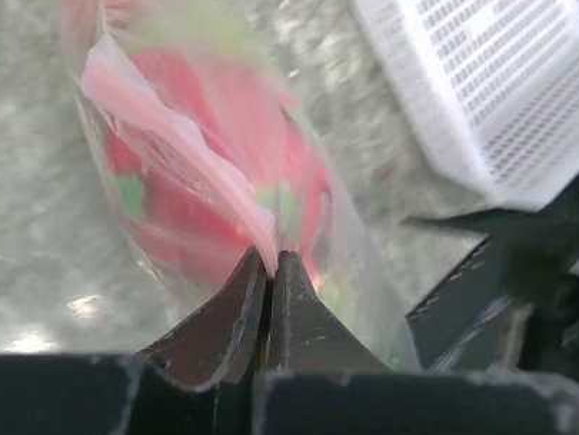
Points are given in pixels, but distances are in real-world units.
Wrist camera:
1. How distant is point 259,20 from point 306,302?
38 cm
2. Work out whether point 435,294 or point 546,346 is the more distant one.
point 435,294
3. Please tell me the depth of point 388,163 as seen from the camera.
52 cm
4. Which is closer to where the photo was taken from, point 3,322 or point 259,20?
point 3,322
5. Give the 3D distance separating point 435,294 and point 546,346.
24 cm
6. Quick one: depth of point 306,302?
11 cm
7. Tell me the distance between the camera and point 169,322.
43 cm
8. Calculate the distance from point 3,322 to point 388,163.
34 cm
